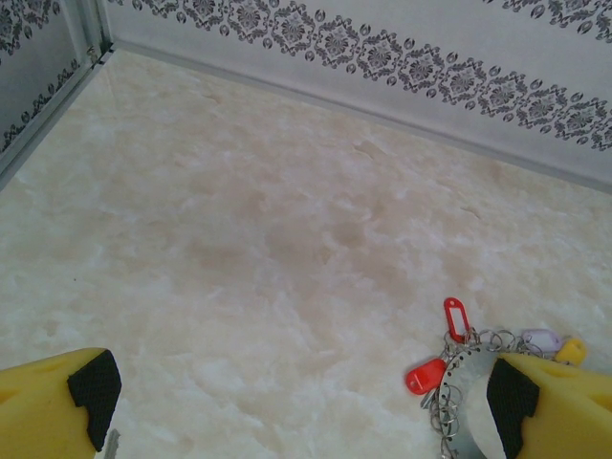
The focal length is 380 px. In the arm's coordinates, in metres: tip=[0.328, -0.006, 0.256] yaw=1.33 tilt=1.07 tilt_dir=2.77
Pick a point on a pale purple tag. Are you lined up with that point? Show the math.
Pale purple tag: pixel (540, 337)
Spot straight below the gripper: (226, 448)
Gap right in the image ~ 0.321 m
Gap up in the image ~ 0.112 m
Image right, in the arm's axes = (cos(yaw), sin(yaw)) = (cos(1.33), sin(1.33)) = (0.238, 0.971)
Image up, in the arm's axes = (-sin(yaw), cos(yaw)) = (-0.971, 0.238)
Move = gap right * image right + gap up * image up = 0.321 * (0.238, 0.971) + 0.112 * (-0.971, 0.238) = (-0.032, 0.338) m
Target = tip + move = (0.328, -0.006) + (-0.032, 0.338) = (0.296, 0.332) m
Length of the move = sqrt((-0.032)**2 + 0.338**2) = 0.340 m
Lined up (within 0.02 m)? 0.340 >= 0.02, so no
